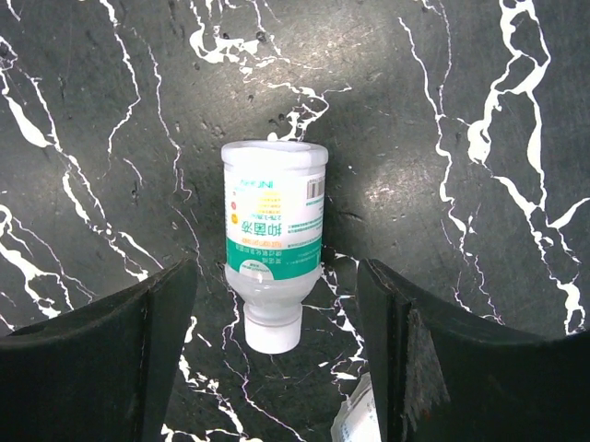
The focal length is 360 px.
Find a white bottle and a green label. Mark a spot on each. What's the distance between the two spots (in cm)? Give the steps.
White bottle: at (275, 179), depth ≈ 14.2 cm
Green label: at (296, 261), depth ≈ 15.4 cm
Gap across the image ≈ 3.5 cm
Depth gap = 15.4 − 14.2 = 1.2 cm
Total distance = √(gap across the image² + depth gap²) = √(3.5² + 1.2²) = 3.7 cm
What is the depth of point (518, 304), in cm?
20.5
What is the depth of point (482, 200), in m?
0.187
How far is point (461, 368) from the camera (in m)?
0.059
